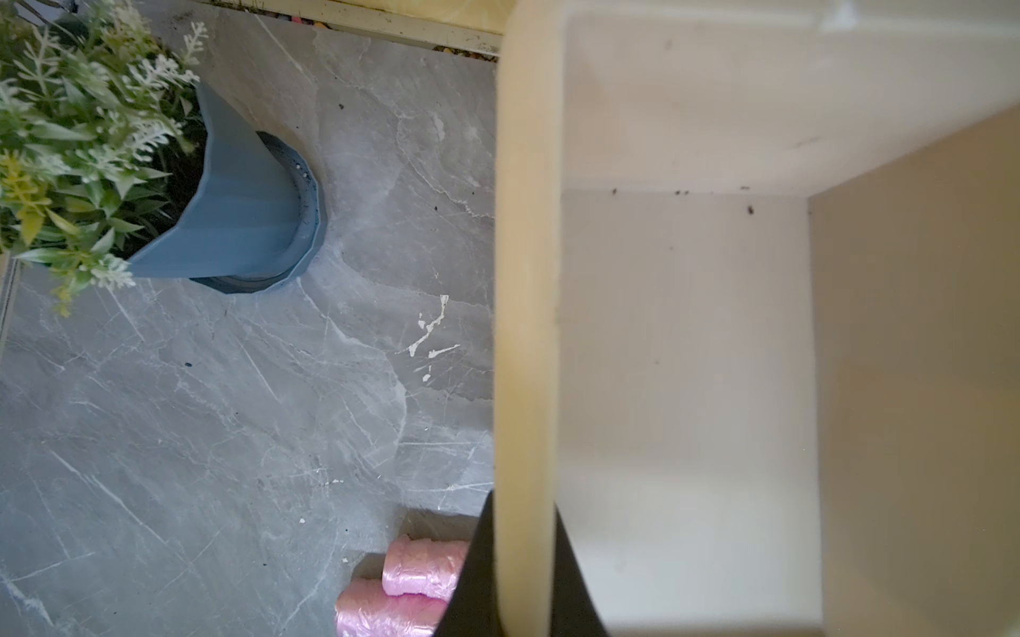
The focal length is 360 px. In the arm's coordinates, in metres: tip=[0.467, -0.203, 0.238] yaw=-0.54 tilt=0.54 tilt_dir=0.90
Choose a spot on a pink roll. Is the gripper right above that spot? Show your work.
Pink roll: at (423, 565)
Spot straight below the gripper: (513, 510)
Gap right in the picture ≈ -0.056 m
Gap up in the picture ≈ -0.129 m
Picture right, in the arm's axes = (cos(yaw), sin(yaw)) = (cos(-0.54), sin(-0.54)) = (0.858, -0.514)
Picture up, in the arm's axes = (-sin(yaw), cos(yaw)) = (0.514, 0.858)
Move = gap right * picture right + gap up * picture up = -0.056 * (0.858, -0.514) + (-0.129) * (0.514, 0.858) = (-0.114, -0.082) m
New position = tip + move = (0.467, -0.203) + (-0.114, -0.082) = (0.353, -0.285) m
Length of the move = sqrt((-0.114)^2 + (-0.082)^2) = 0.140 m
Lined up (within 0.02 m)? 0.140 >= 0.02, so no
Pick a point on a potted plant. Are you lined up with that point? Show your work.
Potted plant: at (146, 187)
Spot straight below the gripper: (513, 510)
Gap right in the picture ≈ -0.181 m
Gap up in the picture ≈ 0.114 m
Picture right, in the arm's axes = (cos(yaw), sin(yaw)) = (cos(-0.54), sin(-0.54)) = (0.858, -0.514)
Picture up, in the arm's axes = (-sin(yaw), cos(yaw)) = (0.514, 0.858)
Move = gap right * picture right + gap up * picture up = -0.181 * (0.858, -0.514) + 0.114 * (0.514, 0.858) = (-0.097, 0.191) m
New position = tip + move = (0.467, -0.203) + (-0.097, 0.191) = (0.370, -0.012) m
Length of the move = sqrt((-0.097)^2 + 0.191^2) = 0.214 m
Lined up (within 0.02 m)? 0.214 >= 0.02, so no
